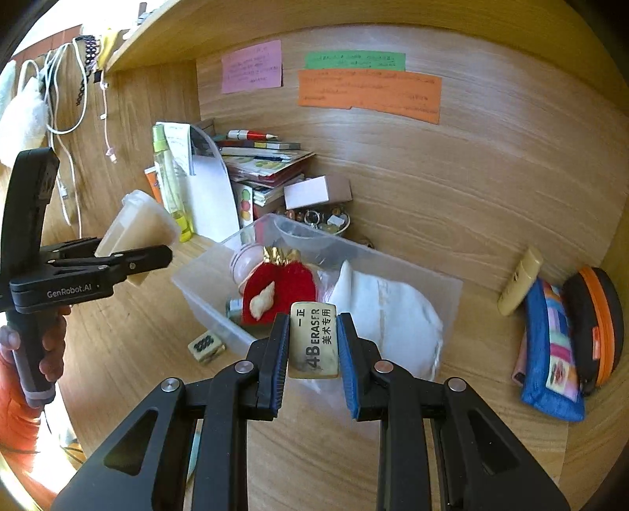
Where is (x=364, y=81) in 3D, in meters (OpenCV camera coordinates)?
(0.071, -0.239, 0.251)

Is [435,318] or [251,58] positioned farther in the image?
[251,58]

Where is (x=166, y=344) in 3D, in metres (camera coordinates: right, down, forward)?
(-0.173, 0.099, 0.243)

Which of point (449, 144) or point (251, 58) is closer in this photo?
point (449, 144)

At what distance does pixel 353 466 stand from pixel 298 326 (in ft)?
0.49

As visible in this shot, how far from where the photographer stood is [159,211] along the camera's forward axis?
16.1cm

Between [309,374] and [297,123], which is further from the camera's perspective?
[297,123]

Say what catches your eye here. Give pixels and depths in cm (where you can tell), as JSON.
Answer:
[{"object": "clear plastic bin", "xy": [205, 283]}, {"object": "blue pencil case", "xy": [550, 354]}, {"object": "wooden desk", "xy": [452, 244], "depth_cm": 31.0}, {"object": "mahjong tile", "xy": [206, 346], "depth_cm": 22.9}, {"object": "orange-rimmed case", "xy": [598, 326]}, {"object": "red pouch", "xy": [291, 283], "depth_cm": 24.9}]

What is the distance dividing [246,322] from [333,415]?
0.388ft

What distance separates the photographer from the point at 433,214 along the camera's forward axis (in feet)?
1.00

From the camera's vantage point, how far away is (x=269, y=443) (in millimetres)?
167

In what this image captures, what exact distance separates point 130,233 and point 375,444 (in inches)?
10.58

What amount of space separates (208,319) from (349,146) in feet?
0.96

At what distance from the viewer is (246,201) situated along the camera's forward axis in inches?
13.16

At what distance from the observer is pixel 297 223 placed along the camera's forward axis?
0.30 metres

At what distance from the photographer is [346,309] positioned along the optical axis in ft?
0.61

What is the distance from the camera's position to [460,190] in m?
0.27

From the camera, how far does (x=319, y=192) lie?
30.9cm
